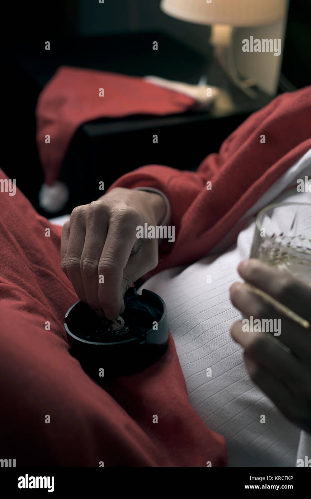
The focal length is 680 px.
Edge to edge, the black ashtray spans 0.098 meters.
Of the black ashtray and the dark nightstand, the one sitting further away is the dark nightstand.
